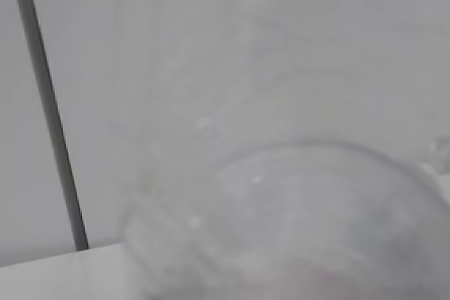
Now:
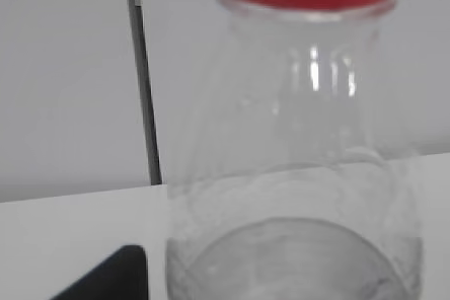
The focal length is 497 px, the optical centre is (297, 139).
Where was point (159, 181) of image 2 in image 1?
[85, 246]
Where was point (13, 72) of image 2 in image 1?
out of view
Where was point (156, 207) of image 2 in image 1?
[79, 279]
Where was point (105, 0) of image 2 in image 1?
[3, 56]
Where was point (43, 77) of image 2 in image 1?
out of view
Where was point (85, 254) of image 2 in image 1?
out of view
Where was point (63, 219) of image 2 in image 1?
out of view
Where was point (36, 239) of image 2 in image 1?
out of view
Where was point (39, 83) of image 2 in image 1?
out of view
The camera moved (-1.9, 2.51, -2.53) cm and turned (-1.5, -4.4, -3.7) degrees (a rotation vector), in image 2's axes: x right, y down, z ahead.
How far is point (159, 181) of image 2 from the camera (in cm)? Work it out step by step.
In image 1: (85, 246)
Lens distortion: small
Corrected for the turn = (85, 246) rotated by (1.5, 4.4, 3.7) degrees = (124, 217)
Shift in y = 217 - 181 = 36 px
Pixels from centre = 217 - 139 = 78 px
Depth = (focal length * move down - pixels from centre * move ahead) / shift = (497 * 2.51 - 78 * (-2.53)) / 36 = (1247.47 - (-197.34)) / 36 = 1444.81 / 36 = 40.1 cm
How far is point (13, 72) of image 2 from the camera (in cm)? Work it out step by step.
In image 1: out of view, so can't triangulate
Depth: about 33.9 cm
